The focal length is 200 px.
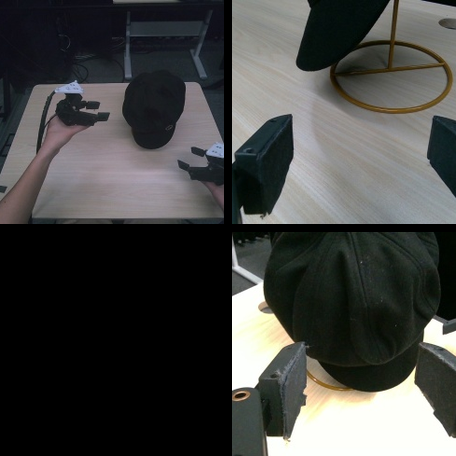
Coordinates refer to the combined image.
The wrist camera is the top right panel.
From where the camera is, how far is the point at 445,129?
0.088 metres

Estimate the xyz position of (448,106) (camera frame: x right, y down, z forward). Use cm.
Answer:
(11.6, -0.6, 22.8)

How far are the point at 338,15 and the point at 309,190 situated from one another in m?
0.139

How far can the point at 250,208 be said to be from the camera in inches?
2.68

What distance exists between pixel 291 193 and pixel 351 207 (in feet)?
0.168

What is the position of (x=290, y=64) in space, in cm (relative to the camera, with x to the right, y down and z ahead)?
(-8.0, -7.1, 30.2)

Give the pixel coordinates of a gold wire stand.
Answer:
[392,78]

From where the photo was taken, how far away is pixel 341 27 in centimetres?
14.5

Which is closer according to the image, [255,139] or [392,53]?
[255,139]

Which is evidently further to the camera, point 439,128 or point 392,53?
point 392,53

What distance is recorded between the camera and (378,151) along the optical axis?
0.627 feet

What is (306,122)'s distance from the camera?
0.221 m

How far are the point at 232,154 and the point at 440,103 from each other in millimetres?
229

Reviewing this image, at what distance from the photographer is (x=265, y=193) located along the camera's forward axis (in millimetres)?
67

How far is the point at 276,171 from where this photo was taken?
7.8cm

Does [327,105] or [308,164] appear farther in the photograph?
[327,105]

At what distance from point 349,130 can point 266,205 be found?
0.480ft

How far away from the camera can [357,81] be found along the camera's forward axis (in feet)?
0.870
